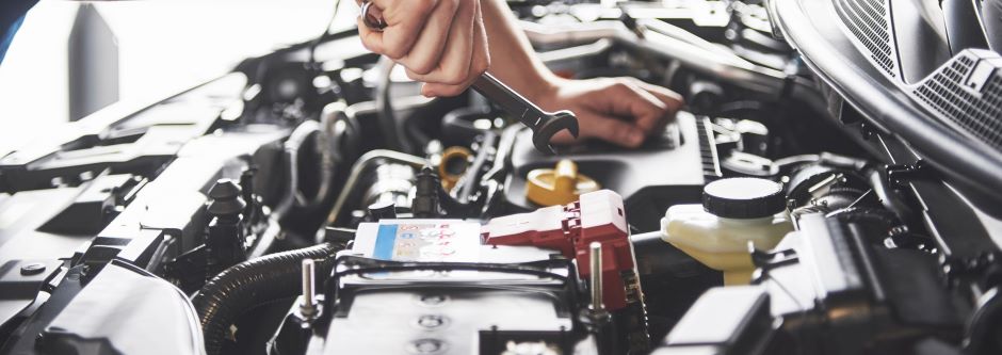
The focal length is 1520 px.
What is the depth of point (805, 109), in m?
2.09
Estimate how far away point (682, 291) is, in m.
1.44
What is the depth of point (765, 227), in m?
1.37
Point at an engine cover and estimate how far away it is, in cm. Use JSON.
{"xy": [632, 167], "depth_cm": 168.7}
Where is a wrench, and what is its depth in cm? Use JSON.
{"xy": [528, 112], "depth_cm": 152.2}
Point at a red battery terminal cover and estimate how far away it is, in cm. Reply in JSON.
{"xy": [576, 237], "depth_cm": 135.7}
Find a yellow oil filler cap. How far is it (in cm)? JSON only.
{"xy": [558, 184], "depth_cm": 159.9}
